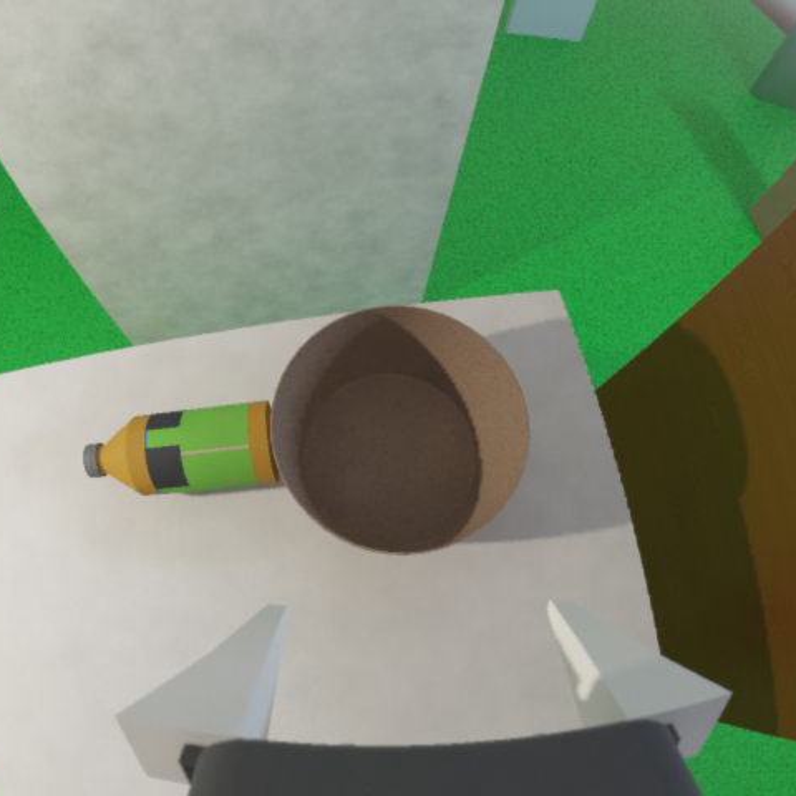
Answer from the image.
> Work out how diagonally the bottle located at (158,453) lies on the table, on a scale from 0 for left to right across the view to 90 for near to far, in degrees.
9°
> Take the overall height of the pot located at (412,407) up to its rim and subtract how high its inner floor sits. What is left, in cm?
9.8 centimeters
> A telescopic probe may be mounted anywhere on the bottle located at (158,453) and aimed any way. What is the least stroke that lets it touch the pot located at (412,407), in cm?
0.8 centimeters
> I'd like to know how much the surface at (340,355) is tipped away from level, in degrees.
80°
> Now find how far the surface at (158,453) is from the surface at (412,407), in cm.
22.8 centimeters
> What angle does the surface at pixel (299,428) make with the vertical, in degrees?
15°
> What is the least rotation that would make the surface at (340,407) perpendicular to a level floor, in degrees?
90°
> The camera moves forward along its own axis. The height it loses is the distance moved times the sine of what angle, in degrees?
69°
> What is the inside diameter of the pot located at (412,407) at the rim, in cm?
18.6 centimeters
